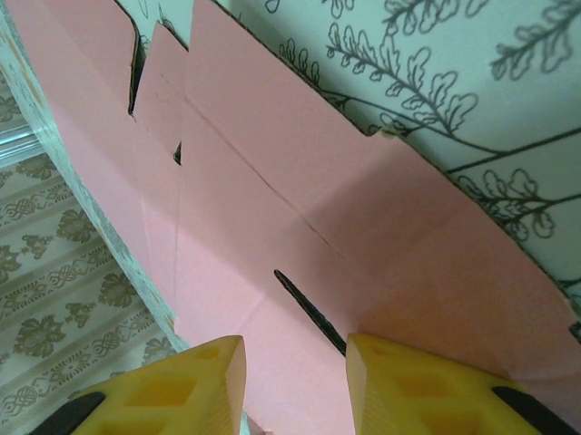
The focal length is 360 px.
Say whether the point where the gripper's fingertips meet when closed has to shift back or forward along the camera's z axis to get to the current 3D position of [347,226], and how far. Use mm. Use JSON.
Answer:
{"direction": "back", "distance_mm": 19}

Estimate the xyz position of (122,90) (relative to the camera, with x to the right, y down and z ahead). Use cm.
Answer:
(-6.7, -5.0, 13.8)

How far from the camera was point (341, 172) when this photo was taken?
6.9cm

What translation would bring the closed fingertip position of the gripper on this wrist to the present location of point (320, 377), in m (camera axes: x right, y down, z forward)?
(0.009, 0.023, 0.036)

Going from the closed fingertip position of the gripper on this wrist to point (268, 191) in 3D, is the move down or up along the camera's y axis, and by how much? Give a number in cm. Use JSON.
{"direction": "up", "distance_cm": 4.2}

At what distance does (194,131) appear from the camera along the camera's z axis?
106 mm

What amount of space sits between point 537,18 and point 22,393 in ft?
2.42

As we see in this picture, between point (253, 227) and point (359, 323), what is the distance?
0.134ft

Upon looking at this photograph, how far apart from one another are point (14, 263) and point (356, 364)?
2.318ft

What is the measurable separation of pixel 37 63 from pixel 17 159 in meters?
0.51

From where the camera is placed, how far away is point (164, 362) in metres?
0.07

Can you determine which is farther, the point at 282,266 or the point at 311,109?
the point at 282,266

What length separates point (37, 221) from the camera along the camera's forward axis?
2.050 feet

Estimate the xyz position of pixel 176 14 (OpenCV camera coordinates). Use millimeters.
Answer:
(-30, -52, 90)

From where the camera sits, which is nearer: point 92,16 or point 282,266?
point 282,266

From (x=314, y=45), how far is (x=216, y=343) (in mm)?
68

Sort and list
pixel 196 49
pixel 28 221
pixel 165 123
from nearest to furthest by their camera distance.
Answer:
pixel 196 49, pixel 165 123, pixel 28 221

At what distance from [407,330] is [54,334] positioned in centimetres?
68.2

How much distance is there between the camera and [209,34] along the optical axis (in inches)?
3.10

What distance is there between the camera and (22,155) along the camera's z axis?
0.64m

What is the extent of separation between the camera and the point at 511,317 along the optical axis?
0.187 ft

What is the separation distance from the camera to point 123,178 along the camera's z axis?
207 mm

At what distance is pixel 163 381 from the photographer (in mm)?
71

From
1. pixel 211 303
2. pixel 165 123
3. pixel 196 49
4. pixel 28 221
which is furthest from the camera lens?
pixel 28 221

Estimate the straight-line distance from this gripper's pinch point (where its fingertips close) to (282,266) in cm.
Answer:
2.4

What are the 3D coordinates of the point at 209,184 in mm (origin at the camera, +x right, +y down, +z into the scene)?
(-27, -11, 116)

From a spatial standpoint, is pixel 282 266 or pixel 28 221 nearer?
pixel 282 266
